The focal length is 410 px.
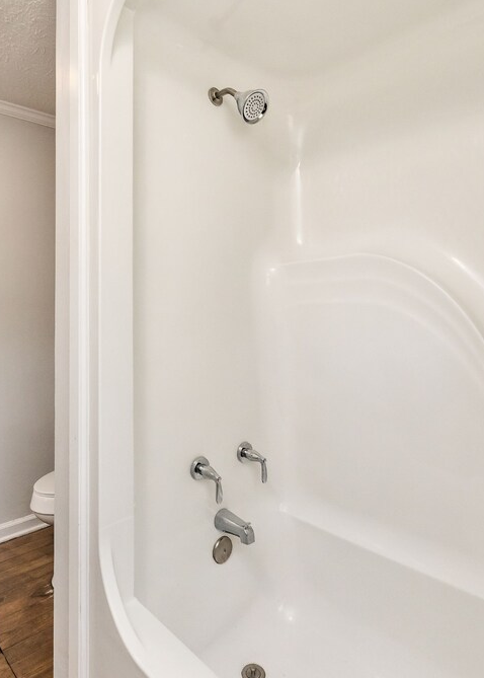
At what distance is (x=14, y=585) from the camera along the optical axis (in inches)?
74.0

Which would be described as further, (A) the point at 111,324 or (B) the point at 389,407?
(B) the point at 389,407

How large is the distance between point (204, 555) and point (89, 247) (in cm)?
109

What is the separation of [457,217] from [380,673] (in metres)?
1.50

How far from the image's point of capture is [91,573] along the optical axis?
1.06 metres

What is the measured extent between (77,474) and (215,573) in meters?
0.69

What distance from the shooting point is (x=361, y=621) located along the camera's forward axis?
1395mm

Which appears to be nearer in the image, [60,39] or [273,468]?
[60,39]

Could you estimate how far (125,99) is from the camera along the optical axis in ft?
3.69

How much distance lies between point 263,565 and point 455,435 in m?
0.88

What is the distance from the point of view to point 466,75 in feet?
4.53

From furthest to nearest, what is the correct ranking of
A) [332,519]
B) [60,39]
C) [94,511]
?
[332,519]
[60,39]
[94,511]

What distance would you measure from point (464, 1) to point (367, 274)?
84 centimetres

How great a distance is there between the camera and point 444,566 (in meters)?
1.27

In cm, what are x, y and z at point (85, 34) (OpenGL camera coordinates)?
(-41, 78, -113)

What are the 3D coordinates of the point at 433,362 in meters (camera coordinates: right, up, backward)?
(0.62, -0.08, -1.35)

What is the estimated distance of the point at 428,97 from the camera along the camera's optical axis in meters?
1.46

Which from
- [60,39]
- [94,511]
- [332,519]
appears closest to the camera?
[94,511]

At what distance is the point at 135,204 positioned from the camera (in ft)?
4.21

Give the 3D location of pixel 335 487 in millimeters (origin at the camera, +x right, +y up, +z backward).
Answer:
(363, -582, -1570)

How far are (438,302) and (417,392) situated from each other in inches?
11.8

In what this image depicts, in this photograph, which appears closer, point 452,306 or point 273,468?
point 452,306

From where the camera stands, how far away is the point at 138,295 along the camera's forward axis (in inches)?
50.3
